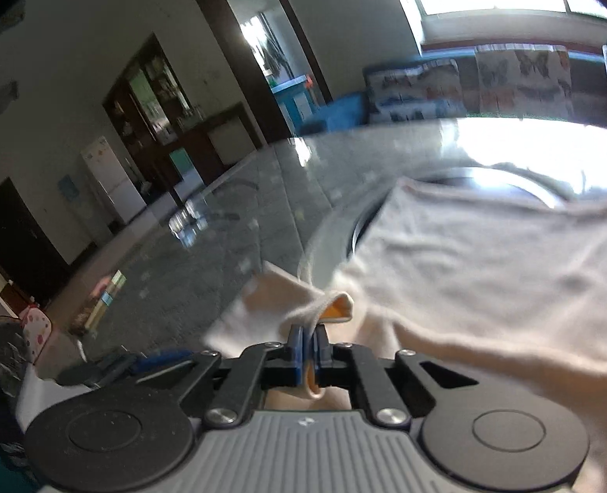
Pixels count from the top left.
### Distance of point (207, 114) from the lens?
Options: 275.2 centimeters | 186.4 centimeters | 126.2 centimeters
275.2 centimeters

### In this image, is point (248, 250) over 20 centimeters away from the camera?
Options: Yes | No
Yes

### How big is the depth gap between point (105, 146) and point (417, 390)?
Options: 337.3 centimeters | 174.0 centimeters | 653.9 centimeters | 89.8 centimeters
337.3 centimeters

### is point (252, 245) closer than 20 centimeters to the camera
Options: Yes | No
No

